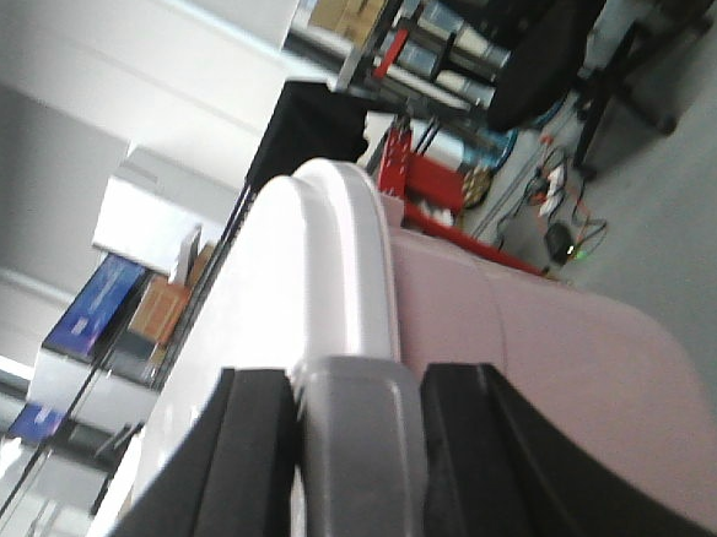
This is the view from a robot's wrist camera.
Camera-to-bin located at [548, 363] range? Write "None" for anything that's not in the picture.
Maybe 0.246 m.
